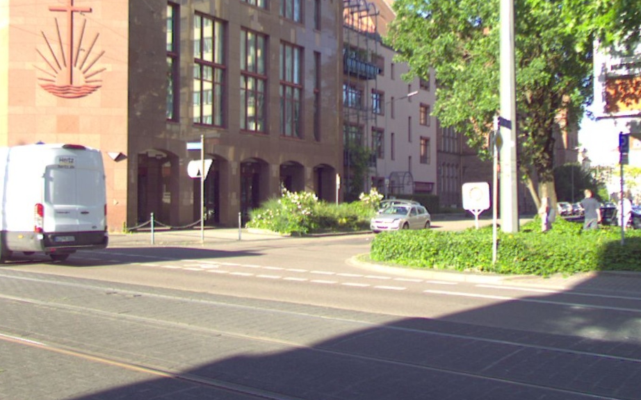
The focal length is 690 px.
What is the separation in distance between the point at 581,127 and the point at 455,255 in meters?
18.2

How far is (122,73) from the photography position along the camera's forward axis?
28482 mm

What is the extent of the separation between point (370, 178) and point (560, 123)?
29.7 meters

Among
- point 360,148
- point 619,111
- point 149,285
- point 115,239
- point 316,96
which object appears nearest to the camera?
point 149,285

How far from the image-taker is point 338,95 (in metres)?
44.9

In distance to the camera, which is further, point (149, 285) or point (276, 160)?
point (276, 160)

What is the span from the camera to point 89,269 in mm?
14828

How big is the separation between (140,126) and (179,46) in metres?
4.68

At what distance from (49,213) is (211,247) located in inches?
383

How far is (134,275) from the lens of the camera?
1390cm

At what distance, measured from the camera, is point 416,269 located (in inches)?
624

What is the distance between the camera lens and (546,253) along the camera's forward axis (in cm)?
1516

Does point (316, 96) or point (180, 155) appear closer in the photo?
point (180, 155)

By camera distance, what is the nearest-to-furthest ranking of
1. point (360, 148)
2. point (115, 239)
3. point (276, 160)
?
1. point (115, 239)
2. point (276, 160)
3. point (360, 148)

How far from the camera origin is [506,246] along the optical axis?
15.0 meters

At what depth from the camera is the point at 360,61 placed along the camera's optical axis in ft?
184

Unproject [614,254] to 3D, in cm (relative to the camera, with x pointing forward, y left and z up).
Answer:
(1555, -619, -111)

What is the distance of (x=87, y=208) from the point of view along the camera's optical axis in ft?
47.0

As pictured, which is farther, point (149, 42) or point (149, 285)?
point (149, 42)

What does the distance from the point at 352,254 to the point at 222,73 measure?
16.1 m

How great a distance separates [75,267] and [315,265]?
590cm

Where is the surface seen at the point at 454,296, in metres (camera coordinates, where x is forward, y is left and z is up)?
(11.51, -2.12, -1.51)

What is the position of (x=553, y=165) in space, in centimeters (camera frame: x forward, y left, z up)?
(2962, -947, 139)
